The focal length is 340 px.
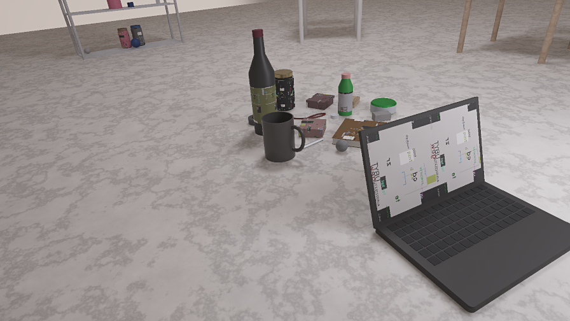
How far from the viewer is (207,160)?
922 mm

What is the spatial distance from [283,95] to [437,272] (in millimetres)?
801

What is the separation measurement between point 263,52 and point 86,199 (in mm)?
582

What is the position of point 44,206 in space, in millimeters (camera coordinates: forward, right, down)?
(776, -552, 106)

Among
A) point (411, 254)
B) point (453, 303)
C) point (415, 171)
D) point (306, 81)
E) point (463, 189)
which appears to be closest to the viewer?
point (453, 303)

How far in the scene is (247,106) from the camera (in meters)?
1.277

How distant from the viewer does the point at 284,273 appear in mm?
562

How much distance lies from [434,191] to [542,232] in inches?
7.32

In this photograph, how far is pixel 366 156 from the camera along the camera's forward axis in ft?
1.960

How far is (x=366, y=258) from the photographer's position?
57.9cm

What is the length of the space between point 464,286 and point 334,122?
0.677 m

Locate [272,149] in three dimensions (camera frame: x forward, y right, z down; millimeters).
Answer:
(875, -32, -27)

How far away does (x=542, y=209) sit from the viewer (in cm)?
66.1

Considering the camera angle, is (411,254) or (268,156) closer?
(411,254)

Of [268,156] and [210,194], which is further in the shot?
[268,156]

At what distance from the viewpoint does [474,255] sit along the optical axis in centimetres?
55.6

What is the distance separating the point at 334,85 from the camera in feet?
4.719

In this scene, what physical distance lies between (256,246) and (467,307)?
345 mm

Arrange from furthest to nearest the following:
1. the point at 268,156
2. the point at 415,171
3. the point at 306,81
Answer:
the point at 306,81, the point at 268,156, the point at 415,171

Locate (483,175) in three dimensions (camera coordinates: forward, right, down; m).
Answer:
(0.735, 0.430, 0.032)

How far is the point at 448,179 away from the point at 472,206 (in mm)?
66

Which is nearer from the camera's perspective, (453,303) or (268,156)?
(453,303)

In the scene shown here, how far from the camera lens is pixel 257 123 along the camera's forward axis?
3.370 feet
